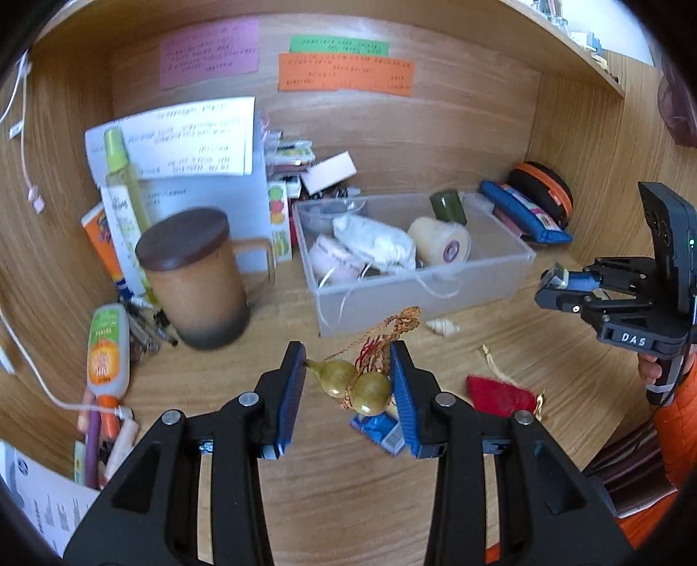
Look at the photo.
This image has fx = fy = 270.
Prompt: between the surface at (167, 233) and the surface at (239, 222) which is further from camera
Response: The surface at (239, 222).

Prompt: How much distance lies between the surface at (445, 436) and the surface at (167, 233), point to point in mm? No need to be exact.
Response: 234 mm.

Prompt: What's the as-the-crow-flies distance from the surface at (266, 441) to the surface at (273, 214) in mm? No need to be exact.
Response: 278 mm.

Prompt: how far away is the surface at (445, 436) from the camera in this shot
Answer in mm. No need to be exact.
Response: 64 mm.

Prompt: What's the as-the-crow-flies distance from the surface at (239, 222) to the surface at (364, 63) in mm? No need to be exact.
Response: 293 mm.

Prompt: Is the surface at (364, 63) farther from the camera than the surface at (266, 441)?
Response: Yes.

